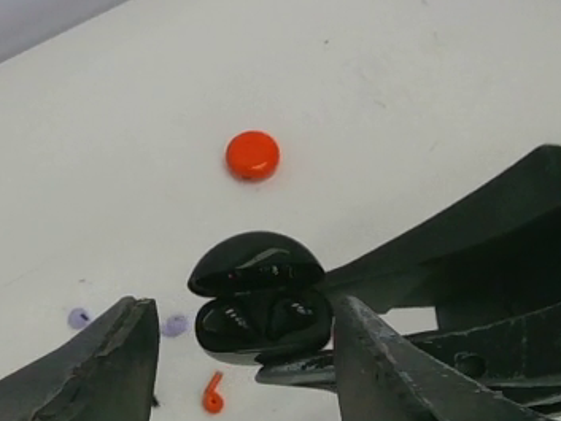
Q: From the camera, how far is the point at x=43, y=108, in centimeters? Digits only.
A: 61.9
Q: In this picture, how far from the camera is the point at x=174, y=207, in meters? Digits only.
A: 0.553
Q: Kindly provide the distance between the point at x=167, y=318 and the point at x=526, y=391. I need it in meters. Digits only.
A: 0.355
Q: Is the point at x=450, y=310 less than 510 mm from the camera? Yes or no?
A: Yes
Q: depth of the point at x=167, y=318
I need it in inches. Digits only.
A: 19.5
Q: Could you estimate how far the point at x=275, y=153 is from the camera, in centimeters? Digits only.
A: 55.9
